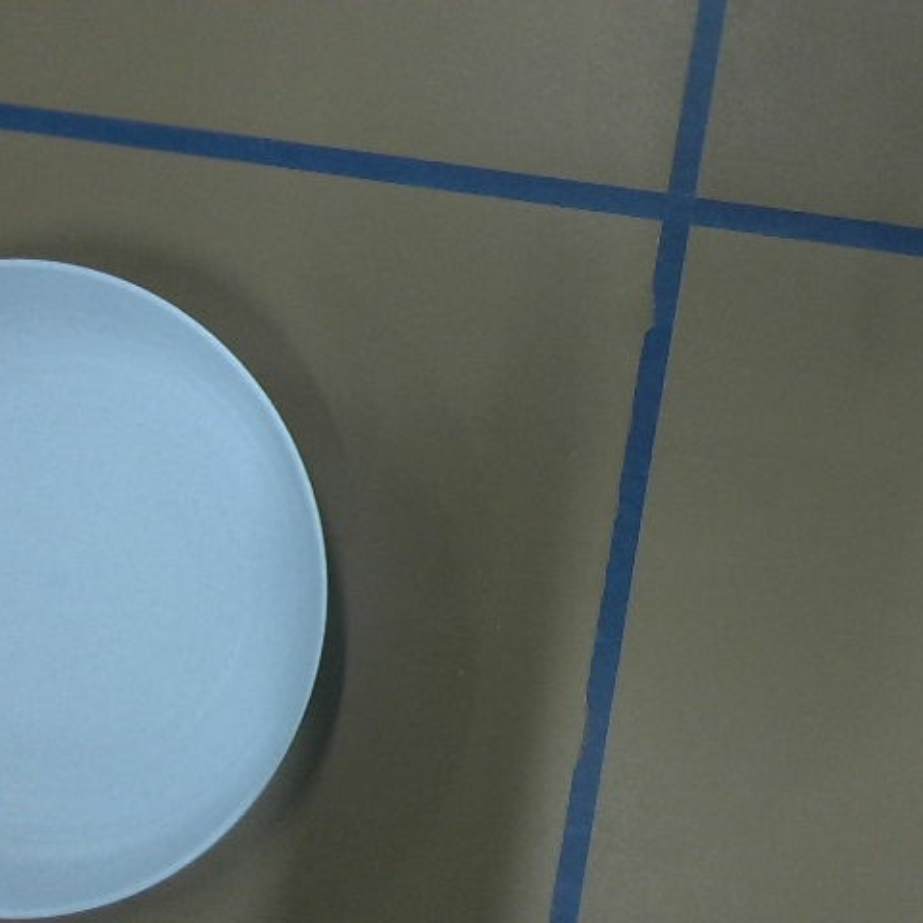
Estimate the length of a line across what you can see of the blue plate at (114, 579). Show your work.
Real size ≈ 20.6 cm
Edges: (152, 295), (152, 885)
Apparent size = 885 − 295 = 590 px
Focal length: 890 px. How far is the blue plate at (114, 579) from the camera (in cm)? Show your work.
Distance = focal length × real size ÷ apparent size = 890 × 20.6 ÷ 590 = 31.1 cm
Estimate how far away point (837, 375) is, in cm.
31.8
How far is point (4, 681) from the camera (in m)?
0.33
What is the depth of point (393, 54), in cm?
32.8
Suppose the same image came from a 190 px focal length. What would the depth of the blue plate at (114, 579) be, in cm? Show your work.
Distance = focal length × real size ÷ apparent size = 190 × 20.6 ÷ 590 = 6.6 cm
